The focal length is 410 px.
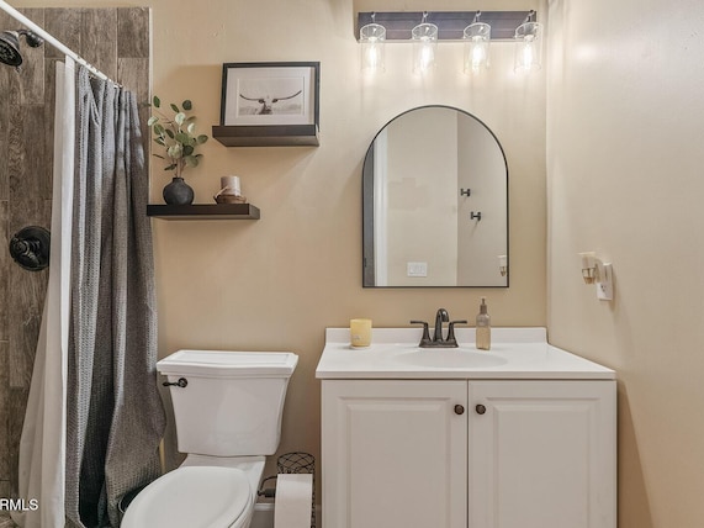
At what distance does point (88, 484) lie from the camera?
158cm

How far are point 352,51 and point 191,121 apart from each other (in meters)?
0.80

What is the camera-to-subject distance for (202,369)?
5.17 ft

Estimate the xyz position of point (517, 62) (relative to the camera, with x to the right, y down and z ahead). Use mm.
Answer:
(743, -908, 1842)

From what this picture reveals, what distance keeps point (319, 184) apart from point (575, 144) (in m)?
1.05

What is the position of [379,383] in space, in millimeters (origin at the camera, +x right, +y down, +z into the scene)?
(88, 389, 1329)

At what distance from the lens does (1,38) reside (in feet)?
4.42

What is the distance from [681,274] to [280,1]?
187 cm

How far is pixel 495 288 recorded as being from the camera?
6.08 feet

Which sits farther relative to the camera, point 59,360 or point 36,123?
point 36,123

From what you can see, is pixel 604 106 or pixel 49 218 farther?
pixel 49 218

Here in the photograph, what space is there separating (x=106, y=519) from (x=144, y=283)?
93 centimetres

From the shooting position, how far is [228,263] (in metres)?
1.84

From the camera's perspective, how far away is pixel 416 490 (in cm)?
132

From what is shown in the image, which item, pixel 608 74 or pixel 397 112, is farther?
pixel 397 112

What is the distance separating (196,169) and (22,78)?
0.81 m

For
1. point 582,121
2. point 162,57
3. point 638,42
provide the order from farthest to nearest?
point 162,57
point 582,121
point 638,42

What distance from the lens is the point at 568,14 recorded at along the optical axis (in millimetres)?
1645

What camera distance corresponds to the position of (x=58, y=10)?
1.79 m

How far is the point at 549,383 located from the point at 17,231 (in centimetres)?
218

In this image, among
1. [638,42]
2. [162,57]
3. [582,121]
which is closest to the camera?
[638,42]

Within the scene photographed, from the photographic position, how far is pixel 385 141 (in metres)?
1.83

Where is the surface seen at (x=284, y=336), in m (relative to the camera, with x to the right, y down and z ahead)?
(-0.31, 0.33, 1.84)
